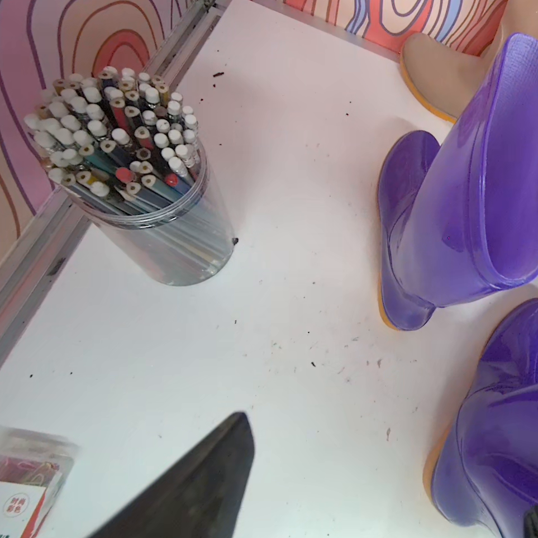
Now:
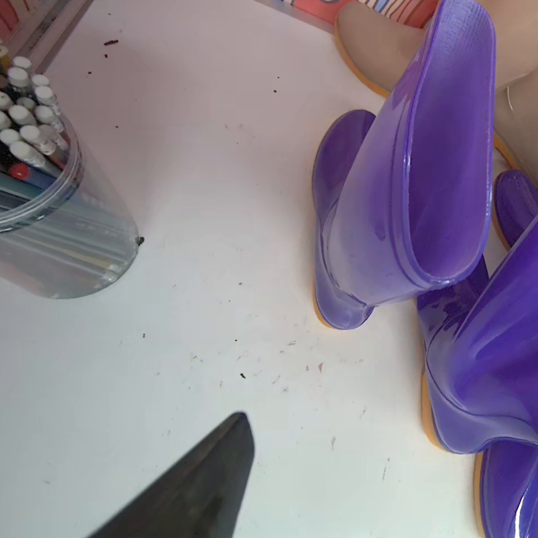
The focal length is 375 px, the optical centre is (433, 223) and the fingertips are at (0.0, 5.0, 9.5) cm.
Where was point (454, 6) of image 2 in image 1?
[516, 44]
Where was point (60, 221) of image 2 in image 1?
[187, 220]
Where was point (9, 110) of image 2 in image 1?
[169, 133]
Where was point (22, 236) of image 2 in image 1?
[161, 230]
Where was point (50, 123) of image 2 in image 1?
[191, 143]
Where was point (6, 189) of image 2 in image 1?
[162, 193]
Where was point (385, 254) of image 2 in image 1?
[459, 258]
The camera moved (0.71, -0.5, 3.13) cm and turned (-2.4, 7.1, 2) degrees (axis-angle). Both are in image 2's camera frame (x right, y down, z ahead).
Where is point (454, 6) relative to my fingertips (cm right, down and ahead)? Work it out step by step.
In image 1: (516, 44)
Lens distortion: small
With the camera's turn undone = (516, 44) rotated by (2.4, -7.1, -2) degrees = (463, 26)
Disparity in y = 26 − 6 = 20 px
Pixels from centre = 26 − 223 = -197 px
Depth = (focal length × move down − pixels from centre × move ahead) / disparity = (375 × (-0.5) − (-197) × 3.13) / 20 = (-187.5 − (-616.61)) / 20 = 429.11 / 20 = 21.5 cm
Right of the camera ≈ 1.2 cm
Down from the camera ≈ -11.7 cm
Offset = (right, down, depth) − fingertips = (1.2, -11.7, 21.5) − (0.0, 5.0, 9.5) = (1.2, -16.7, 12.0) cm
Is that point where the fingertips would close? no
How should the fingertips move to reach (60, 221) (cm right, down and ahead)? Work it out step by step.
In image 1: (187, 220)
Lens distortion: small
With the camera's turn undone = (187, 220) rotated by (2.4, -7.1, -2) degrees = (114, 214)
Disparity in x = 114 − 60 = 54 px
Pixels from centre = 114 − 433 = -319 px
Depth = (focal length × move right − pixels from centre × move ahead) / disparity = (375 × 0.71 − (-319) × 3.13) / 54 = (266.25 − (-998.47)) / 54 = 1264.72 / 54 = 23.4 cm
Right of the camera = (x − centre x) × depth / focal length = (60 − 433) × 23.4 / 375 = -23.3 cm
Down from the camera = (y − centre y) × depth / focal length = (221 − 223) × 23.4 / 375 = -0.1 cm
Offset = (right, down, depth) − fingertips = (-23.3, -0.1, 23.4) − (0.0, 5.0, 9.5) = (-23.3, -5.1, 13.9) cm
Is that point where the fingertips would close? no
